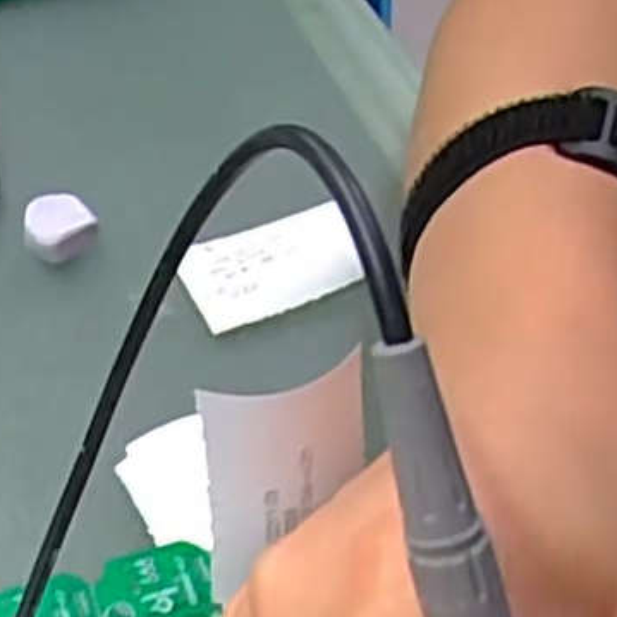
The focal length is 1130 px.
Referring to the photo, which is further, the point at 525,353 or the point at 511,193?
the point at 511,193

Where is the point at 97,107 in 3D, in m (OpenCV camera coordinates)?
(-0.075, -0.072, 0.399)

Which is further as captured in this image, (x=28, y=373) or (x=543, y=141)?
(x=28, y=373)

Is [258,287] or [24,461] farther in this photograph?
[258,287]

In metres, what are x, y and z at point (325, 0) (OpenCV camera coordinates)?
(0.007, -0.126, 0.462)

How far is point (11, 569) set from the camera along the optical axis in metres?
0.257

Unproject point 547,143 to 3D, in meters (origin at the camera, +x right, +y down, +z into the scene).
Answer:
(0.056, -0.039, 0.272)

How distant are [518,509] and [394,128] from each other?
0.810 ft

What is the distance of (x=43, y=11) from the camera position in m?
0.443

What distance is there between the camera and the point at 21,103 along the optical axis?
0.392m

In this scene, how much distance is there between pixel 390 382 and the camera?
0.128 metres

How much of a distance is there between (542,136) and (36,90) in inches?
8.04

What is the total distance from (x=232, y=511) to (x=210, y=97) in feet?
0.721

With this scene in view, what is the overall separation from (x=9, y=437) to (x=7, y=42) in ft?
0.641

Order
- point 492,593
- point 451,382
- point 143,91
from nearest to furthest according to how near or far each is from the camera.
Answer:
1. point 492,593
2. point 451,382
3. point 143,91

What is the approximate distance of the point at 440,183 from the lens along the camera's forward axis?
28.6 cm

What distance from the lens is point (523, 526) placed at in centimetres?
15.9

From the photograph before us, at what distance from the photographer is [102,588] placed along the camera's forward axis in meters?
0.237

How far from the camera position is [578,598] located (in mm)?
160

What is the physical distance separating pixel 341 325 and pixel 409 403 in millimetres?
202

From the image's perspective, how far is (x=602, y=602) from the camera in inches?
6.36

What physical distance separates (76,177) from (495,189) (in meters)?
0.152

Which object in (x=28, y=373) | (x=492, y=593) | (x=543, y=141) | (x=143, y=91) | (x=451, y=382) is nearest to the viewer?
(x=492, y=593)
